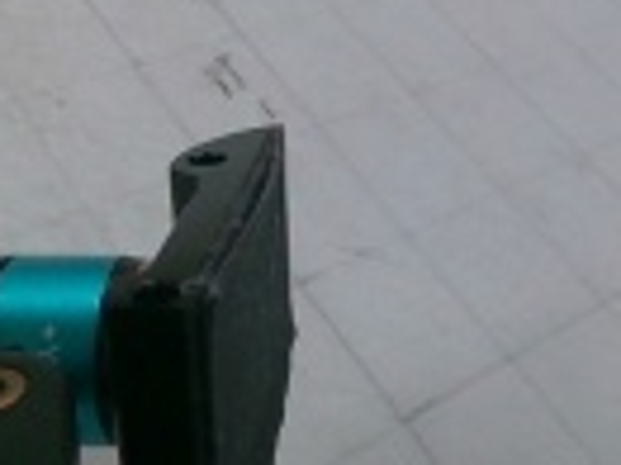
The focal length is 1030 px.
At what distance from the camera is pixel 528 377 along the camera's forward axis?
0.143 metres

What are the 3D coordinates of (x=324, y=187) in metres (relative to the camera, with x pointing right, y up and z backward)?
(0.003, 0.007, -0.158)

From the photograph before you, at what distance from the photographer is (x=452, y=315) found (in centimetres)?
14.7

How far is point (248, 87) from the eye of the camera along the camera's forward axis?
16.8 cm

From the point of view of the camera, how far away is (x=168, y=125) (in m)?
0.159

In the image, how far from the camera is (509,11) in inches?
7.70

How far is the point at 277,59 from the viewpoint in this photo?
0.174m

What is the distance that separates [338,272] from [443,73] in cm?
5.0

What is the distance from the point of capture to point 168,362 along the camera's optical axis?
0.075 meters

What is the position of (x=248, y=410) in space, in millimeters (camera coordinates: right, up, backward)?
(-5, -14, -87)

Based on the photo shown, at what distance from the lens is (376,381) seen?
0.453ft

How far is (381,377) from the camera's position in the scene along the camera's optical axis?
13.9cm

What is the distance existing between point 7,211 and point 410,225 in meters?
0.057

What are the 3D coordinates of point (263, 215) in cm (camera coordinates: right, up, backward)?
(-0.4, 0.2, -9.1)

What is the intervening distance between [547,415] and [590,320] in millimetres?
19
